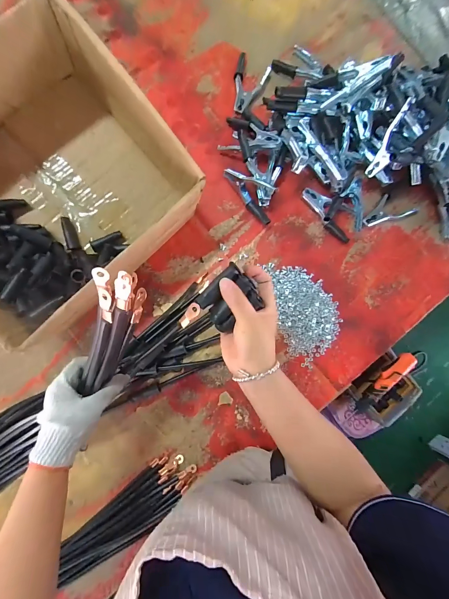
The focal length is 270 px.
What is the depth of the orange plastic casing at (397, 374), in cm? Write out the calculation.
Opposite edges: (376, 390), (413, 355)
Actual size ≈ 15.3 cm
Apparent size = √((413 − 376)² + (390 − 355)²) = 51 px
Depth = focal length × actual size ÷ apparent size = 270 × 15.3 ÷ 51 = 81.0 cm
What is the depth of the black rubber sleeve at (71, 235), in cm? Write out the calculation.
Opposite edges: (65, 216), (75, 250)
Actual size ≈ 6.8 cm
Apparent size = √((75 − 65)² + (250 − 216)²) = 35 px
Depth = focal length × actual size ÷ apparent size = 270 × 6.8 ÷ 35 = 52.5 cm
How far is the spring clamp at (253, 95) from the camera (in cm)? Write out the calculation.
Opposite edges: (243, 52), (237, 114)
Actual size ≈ 14.1 cm
Apparent size = √((243 − 237)² + (114 − 52)²) = 62 px
Depth = focal length × actual size ÷ apparent size = 270 × 14.1 ÷ 62 = 61.4 cm
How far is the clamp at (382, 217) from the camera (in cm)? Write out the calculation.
Opposite edges: (363, 223), (418, 209)
Actual size ≈ 12.7 cm
Apparent size = √((418 − 363)² + (223 − 209)²) = 57 px
Depth = focal length × actual size ÷ apparent size = 270 × 12.7 ÷ 57 = 60.2 cm
